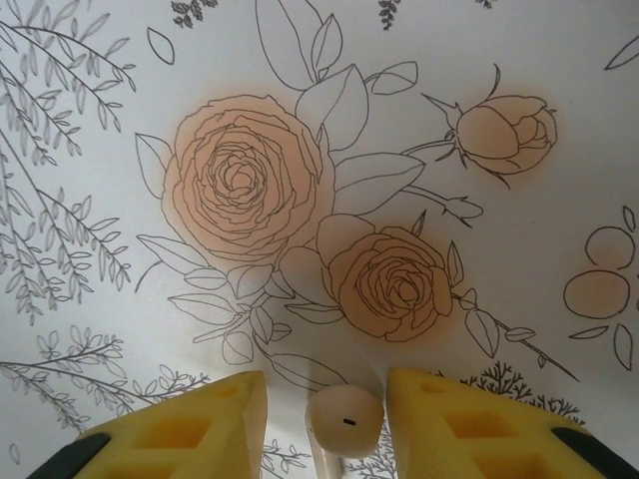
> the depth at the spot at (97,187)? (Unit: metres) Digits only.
0.097
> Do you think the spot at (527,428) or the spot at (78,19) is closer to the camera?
spot at (527,428)
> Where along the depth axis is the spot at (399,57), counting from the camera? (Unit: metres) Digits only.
0.080
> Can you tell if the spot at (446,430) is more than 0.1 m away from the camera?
no
